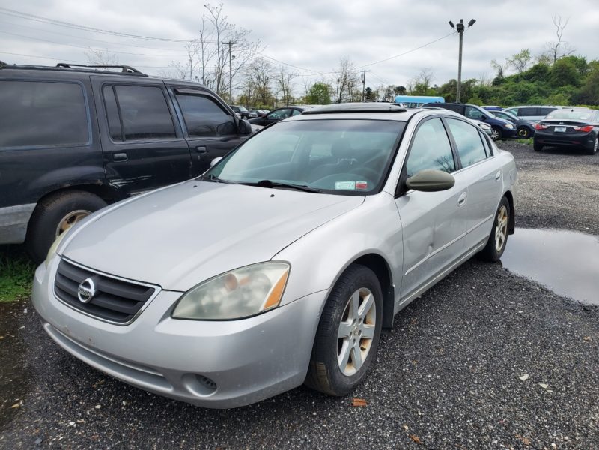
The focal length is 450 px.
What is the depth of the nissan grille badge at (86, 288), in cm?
200.5
